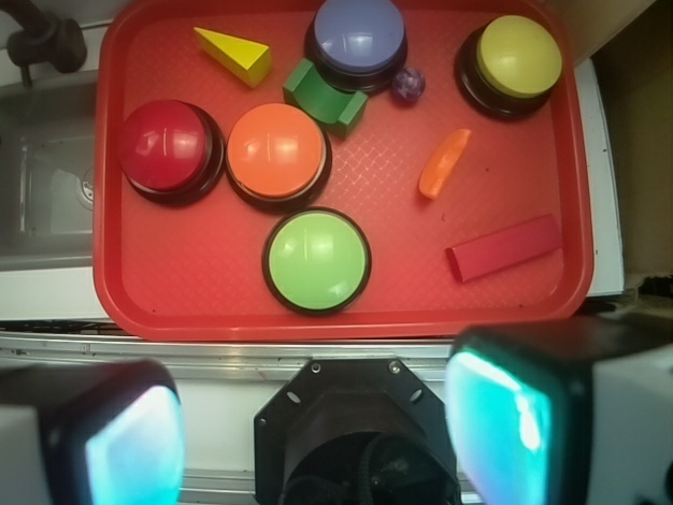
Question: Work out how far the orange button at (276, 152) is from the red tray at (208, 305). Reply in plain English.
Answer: The distance separating the orange button at (276, 152) and the red tray at (208, 305) is roughly 13.5cm.

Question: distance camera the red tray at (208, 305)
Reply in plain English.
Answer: Looking through the camera, the red tray at (208, 305) is about 28.5cm away.

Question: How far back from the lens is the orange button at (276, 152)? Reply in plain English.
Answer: From the viewpoint of this photo, the orange button at (276, 152) is 26.3cm away.

